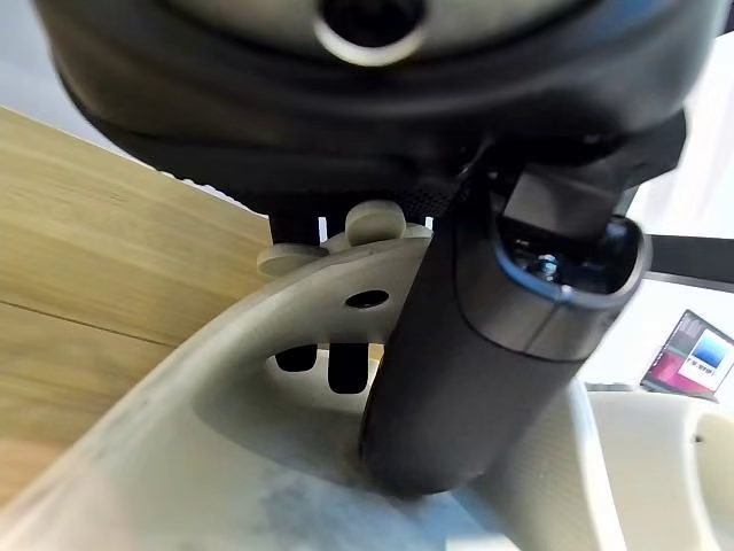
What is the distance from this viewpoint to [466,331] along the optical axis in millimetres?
61

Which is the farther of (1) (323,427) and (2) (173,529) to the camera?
(1) (323,427)

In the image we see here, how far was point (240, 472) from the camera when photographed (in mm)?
93

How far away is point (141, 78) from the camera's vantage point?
0.152 ft

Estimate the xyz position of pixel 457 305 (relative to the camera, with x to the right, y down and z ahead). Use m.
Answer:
(0.013, 0.003, 0.061)

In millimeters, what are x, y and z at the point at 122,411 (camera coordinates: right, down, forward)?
(-67, 31, 89)

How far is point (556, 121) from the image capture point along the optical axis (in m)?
0.05

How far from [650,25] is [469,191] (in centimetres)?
3.0

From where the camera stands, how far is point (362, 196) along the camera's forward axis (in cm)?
7.8

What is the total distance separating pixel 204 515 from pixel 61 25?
0.315 feet

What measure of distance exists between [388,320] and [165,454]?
6.3 centimetres

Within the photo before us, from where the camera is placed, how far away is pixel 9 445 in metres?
0.13

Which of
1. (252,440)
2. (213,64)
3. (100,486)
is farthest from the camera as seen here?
(252,440)

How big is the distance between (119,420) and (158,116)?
0.237 ft

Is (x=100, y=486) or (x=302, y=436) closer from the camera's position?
(x=100, y=486)

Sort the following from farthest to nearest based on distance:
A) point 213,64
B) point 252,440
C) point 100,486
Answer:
point 252,440 > point 100,486 > point 213,64

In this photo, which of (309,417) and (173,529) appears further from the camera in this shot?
(309,417)

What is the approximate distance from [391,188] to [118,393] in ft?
0.57

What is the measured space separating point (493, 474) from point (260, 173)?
0.285ft

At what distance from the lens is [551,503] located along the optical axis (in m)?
0.08

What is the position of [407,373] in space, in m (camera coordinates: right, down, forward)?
(0.005, 0.018, 0.074)

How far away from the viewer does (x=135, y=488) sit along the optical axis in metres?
0.08

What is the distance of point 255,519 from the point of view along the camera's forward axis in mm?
86
